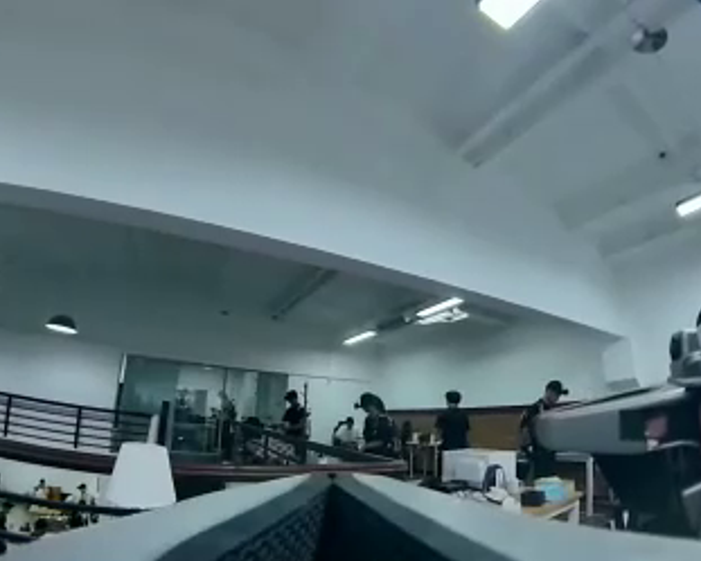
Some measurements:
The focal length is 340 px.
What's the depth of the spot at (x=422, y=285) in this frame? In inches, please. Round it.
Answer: 93
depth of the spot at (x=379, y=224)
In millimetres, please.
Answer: 2245
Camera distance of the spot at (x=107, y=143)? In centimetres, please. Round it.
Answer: 156
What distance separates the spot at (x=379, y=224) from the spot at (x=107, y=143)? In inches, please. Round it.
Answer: 67
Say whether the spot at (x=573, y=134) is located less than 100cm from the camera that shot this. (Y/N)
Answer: N
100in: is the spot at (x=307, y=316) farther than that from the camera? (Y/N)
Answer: Y
